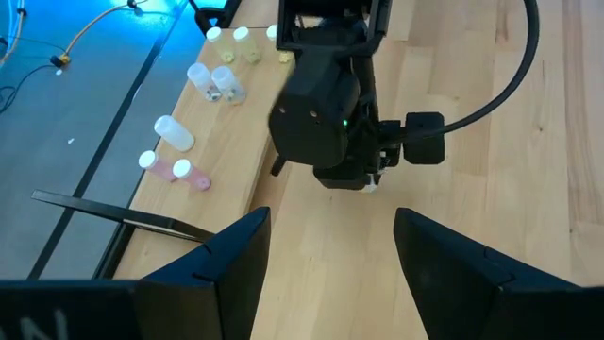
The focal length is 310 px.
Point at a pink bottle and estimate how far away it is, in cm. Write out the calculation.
Pixel: (158, 166)
Opposite edges: (142, 155), (173, 180)
Size in the image = √((173 − 142)² + (180 − 155)²) = 40 px
Physical size ≈ 6.1 cm
Depth = focal length × physical size / size in the image = 310 × 6.1 / 40 = 47.3 cm
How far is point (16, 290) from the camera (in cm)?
3.5
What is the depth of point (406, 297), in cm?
38.7
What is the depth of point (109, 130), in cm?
191.6
